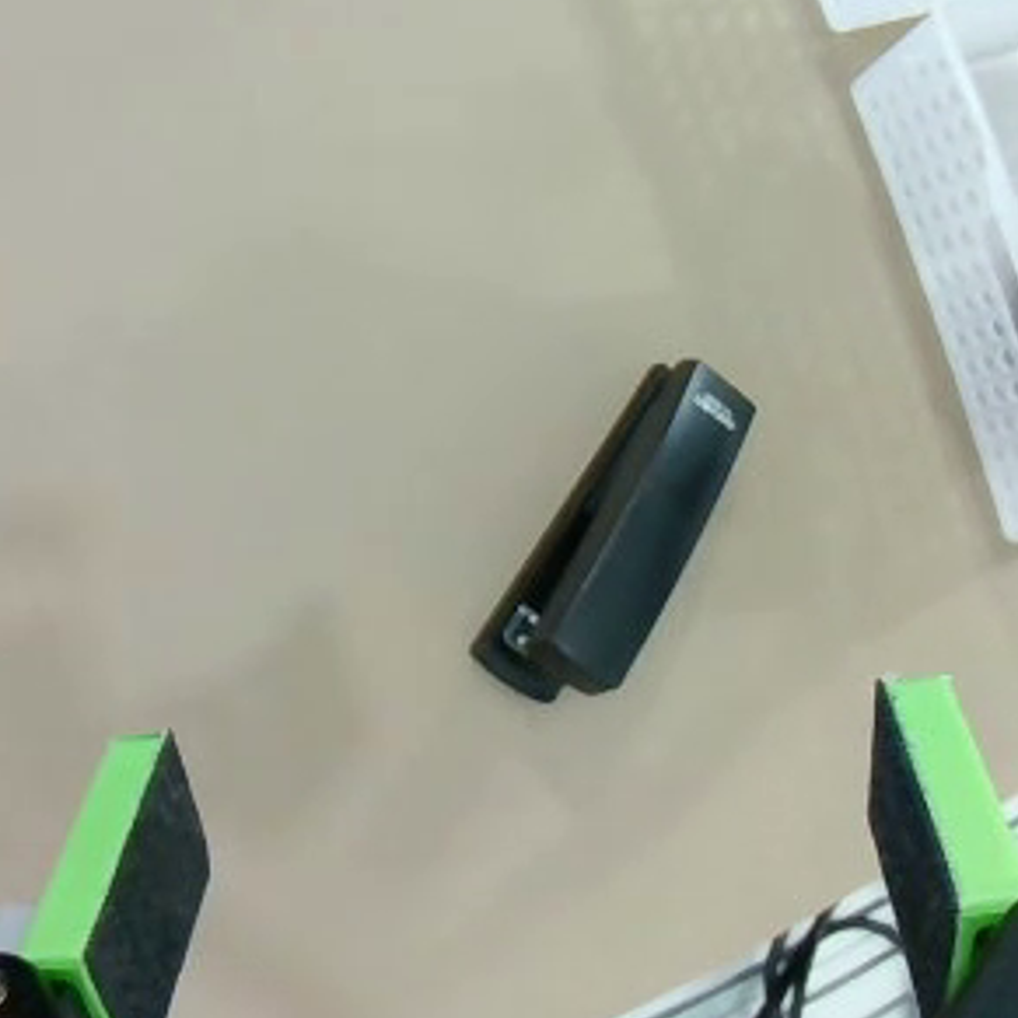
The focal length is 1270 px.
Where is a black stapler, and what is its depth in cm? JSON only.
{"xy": [585, 599], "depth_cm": 36.9}
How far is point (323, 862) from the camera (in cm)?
38.5
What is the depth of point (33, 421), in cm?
38.3
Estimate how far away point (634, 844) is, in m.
0.411
